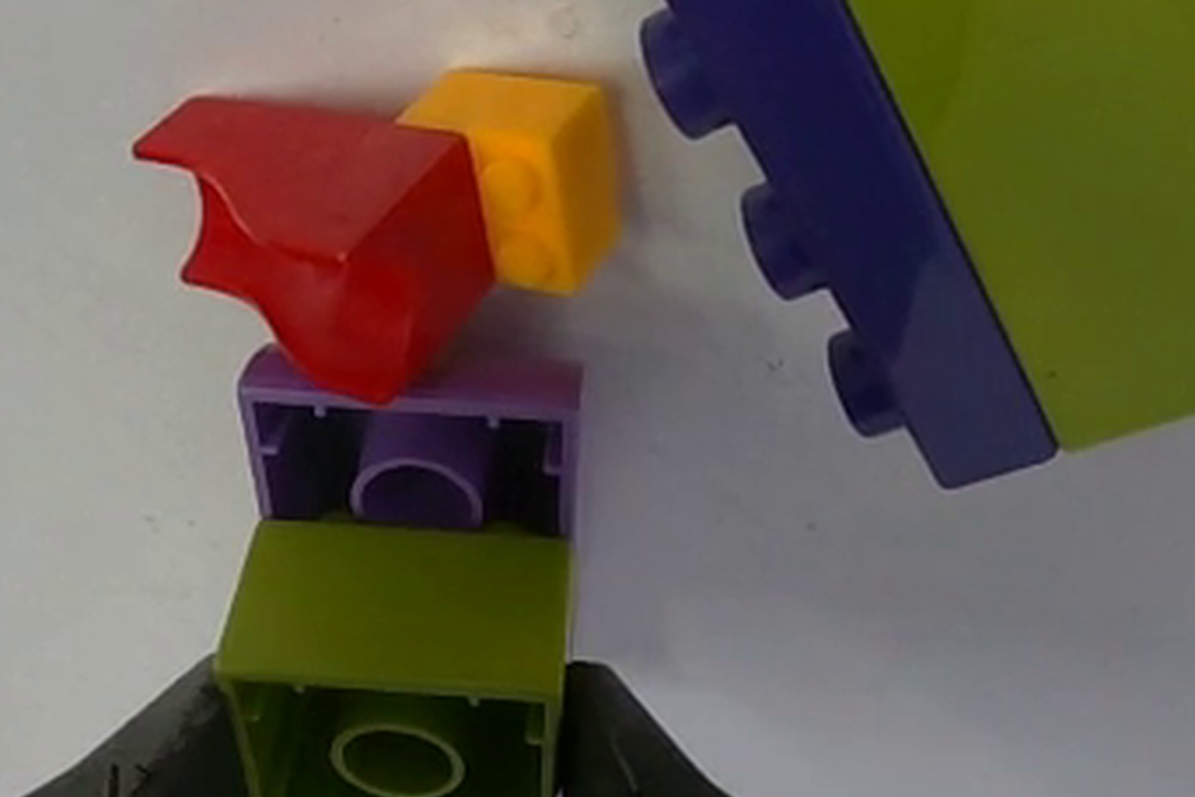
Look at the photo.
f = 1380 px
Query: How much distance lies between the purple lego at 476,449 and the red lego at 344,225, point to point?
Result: 0.028 m.
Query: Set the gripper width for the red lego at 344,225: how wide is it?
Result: 0.019 m.
